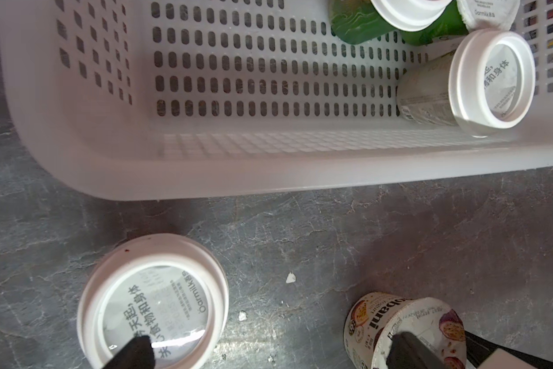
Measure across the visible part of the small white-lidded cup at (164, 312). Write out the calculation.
Actual size ≈ 6.8 cm
Edge pixels: (86, 284), (221, 333)
Size in the image = √((221 - 86)² + (333 - 284)²) = 144 px
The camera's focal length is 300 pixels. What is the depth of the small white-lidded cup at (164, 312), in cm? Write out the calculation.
Distance = focal length × actual size / size in the image = 300 × 6.8 / 144 = 14.2 cm
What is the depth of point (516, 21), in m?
0.245
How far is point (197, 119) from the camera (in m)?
0.219
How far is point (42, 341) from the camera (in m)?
0.193
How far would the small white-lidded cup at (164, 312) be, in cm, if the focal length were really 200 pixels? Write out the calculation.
Distance = focal length × actual size / size in the image = 200 × 6.8 / 144 = 9.4 cm
